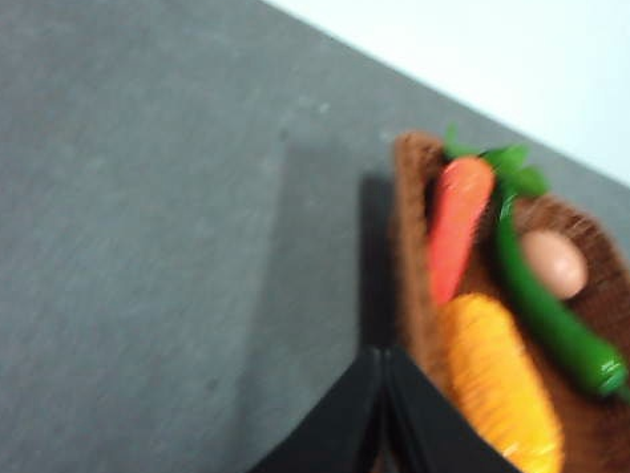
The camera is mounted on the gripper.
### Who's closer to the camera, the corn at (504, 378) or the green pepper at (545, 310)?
The corn

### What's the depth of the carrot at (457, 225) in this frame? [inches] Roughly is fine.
15 inches

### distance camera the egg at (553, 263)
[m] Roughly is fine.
0.44 meters

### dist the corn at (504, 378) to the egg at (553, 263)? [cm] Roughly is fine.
19 centimeters

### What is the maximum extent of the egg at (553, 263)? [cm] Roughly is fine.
6 centimeters

